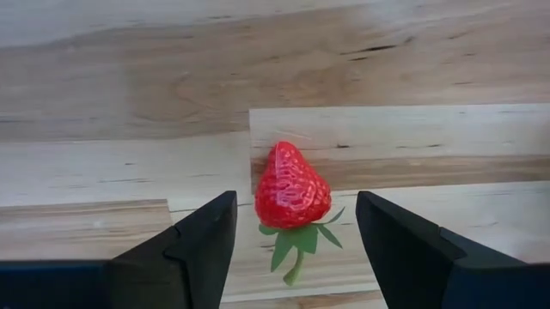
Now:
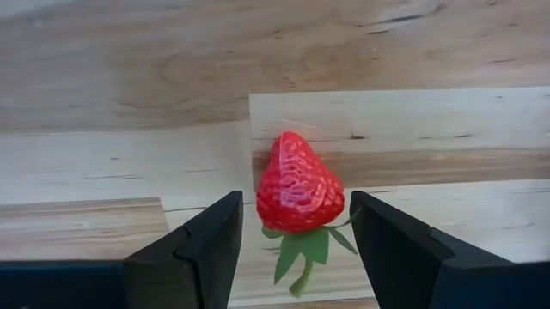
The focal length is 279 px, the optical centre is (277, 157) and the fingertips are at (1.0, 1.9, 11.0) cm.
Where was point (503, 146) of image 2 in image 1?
[468, 154]
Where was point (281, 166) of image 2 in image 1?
[277, 171]
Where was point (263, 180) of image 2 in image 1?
[261, 183]
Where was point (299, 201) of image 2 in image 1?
[292, 201]
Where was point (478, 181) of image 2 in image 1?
[448, 185]
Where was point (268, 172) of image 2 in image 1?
[265, 176]
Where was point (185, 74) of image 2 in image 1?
[193, 91]
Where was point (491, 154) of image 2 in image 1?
[458, 161]
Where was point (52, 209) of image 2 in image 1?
[68, 209]
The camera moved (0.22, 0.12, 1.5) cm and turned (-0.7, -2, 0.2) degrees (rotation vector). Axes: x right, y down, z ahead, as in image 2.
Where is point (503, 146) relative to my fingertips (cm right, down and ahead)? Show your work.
In image 1: (468, 154)
Lens distortion: small
With the camera's turn undone = (468, 154) rotated by (0.7, 2, -0.2) degrees = (483, 150)
Shift in x = 483 − 503 = -20 px
Pixels from centre = 483 − 277 = 206 px
Depth = (focal length × move right − pixels from centre × move ahead) / shift = (279 × 0.22 − 206 × 1.5) / (-20) = (61.38 − 309) / (-20) = -247.62 / (-20) = 12.4 cm
Right of the camera ≈ 10.2 cm
Down from the camera ≈ -0.5 cm
From the fingertips = (right, down, depth) − fingertips = (10.2, -0.5, 12.4) − (1.0, 1.9, 11.0) = (9.2, -2.4, 1.4) cm
If I closed now, would that point be between the fingertips? no
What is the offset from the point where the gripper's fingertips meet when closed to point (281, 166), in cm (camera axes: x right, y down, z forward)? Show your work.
In image 1: (277, 171)
Lens distortion: small
With the camera's turn undone = (277, 171) rotated by (0.7, 2, -0.2) degrees = (287, 168)
Shift in x = 287 − 281 = 6 px, too small to triangulate
Depth by eye ≈ 9.3 cm
Right of the camera = (x − centre x) × depth / focal length = (281 − 277) × 9.3 / 279 = 0.1 cm
Down from the camera = (y − centre y) × depth / focal length = (166 − 157) × 9.3 / 279 = 0.3 cm
From the fingertips = (right, down, depth) − fingertips = (0.1, 0.3, 9.3) − (1.0, 1.9, 11.0) = (-0.9, -1.6, -1.7) cm
If I closed now, would that point be between the fingertips? no
